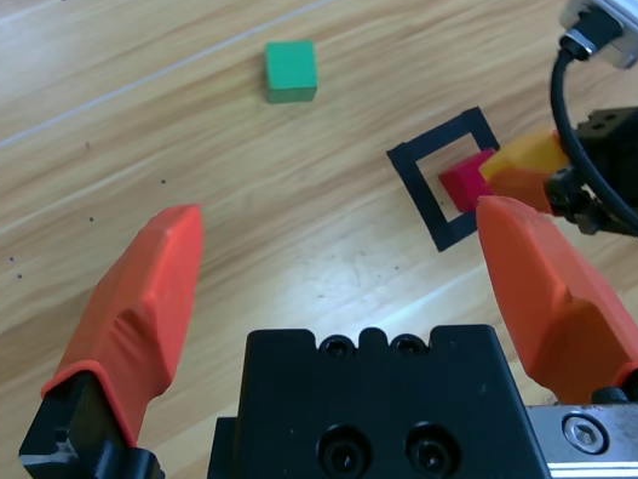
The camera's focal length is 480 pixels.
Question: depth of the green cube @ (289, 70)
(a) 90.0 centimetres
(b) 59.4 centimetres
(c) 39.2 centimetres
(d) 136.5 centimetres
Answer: c

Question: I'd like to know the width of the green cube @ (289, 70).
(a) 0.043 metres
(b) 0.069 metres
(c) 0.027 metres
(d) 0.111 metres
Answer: a

